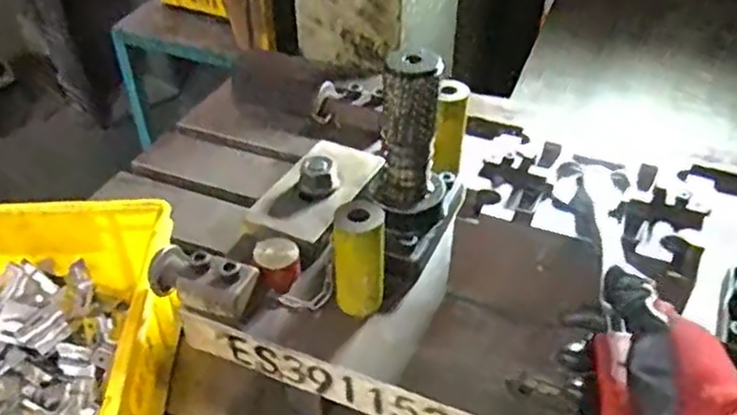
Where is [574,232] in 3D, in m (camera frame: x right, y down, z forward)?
(0.156, 0.021, 0.538)

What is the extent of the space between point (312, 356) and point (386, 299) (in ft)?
0.285

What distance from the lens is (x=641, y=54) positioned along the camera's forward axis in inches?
51.74

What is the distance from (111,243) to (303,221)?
225mm

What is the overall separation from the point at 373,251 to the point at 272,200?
0.158 metres

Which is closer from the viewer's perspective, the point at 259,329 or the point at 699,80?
the point at 259,329

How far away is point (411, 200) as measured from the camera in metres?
0.638

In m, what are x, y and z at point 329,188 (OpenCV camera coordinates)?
(-0.039, -0.016, 0.689)

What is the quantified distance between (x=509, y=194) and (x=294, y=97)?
58.2 cm

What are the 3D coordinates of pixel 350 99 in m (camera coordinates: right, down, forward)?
(-0.022, -0.121, 0.814)

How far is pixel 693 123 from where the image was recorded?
1242 mm

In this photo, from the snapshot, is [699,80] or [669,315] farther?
[699,80]

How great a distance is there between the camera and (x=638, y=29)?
4.320 ft

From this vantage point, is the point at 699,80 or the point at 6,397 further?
the point at 699,80

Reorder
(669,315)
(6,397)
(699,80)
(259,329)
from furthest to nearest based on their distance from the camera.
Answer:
(699,80) → (6,397) → (259,329) → (669,315)

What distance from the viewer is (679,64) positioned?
129.4 centimetres

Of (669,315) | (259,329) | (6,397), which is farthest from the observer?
(6,397)

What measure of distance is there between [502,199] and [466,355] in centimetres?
12.8

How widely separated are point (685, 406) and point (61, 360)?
563 mm

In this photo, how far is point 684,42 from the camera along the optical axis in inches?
51.21

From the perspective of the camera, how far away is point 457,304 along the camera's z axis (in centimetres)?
60.8

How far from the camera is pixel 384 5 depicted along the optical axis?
1035 millimetres

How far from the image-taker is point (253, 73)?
108.4cm
